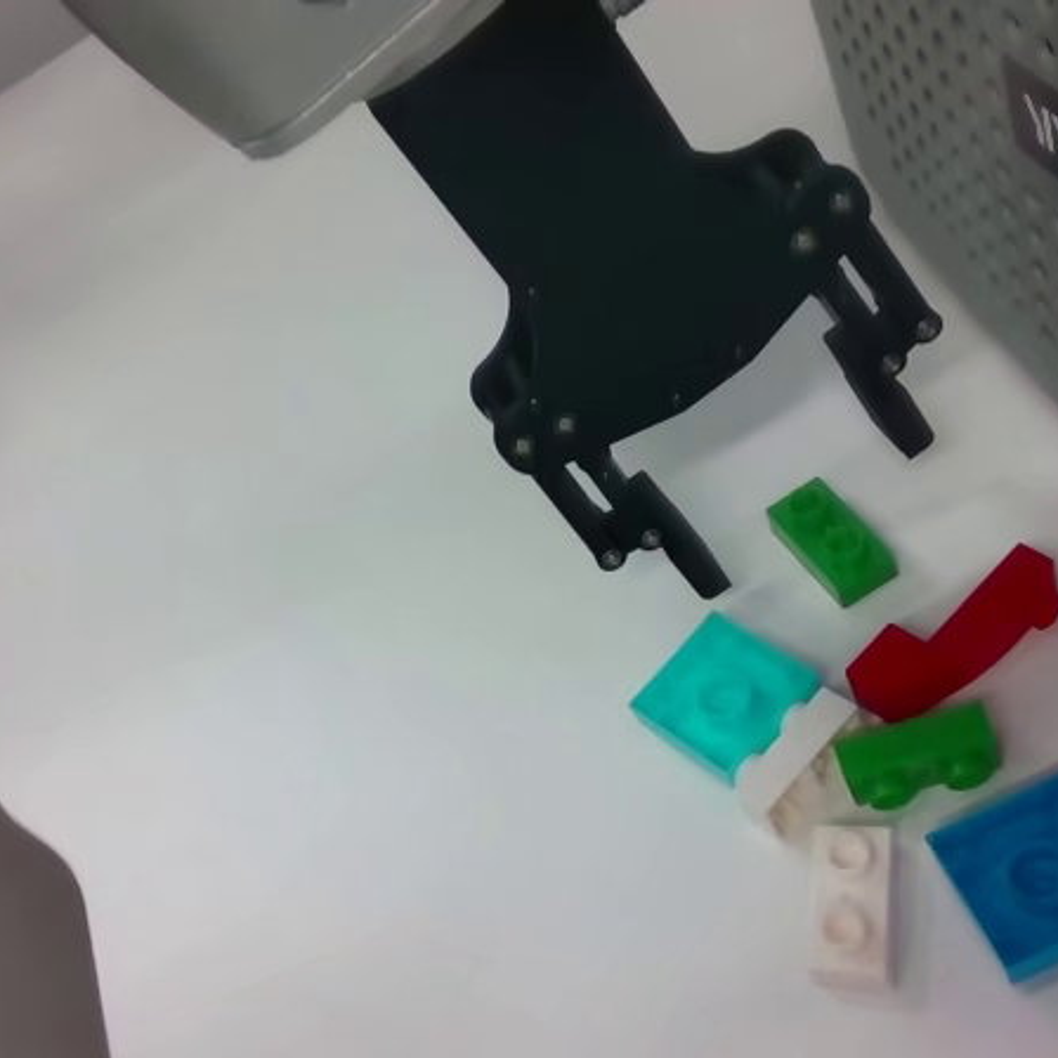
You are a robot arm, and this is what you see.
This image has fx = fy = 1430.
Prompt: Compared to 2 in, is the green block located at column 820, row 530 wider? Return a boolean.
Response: False

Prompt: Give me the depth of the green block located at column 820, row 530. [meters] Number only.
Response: 0.35

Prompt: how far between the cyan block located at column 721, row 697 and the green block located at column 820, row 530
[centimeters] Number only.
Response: 5

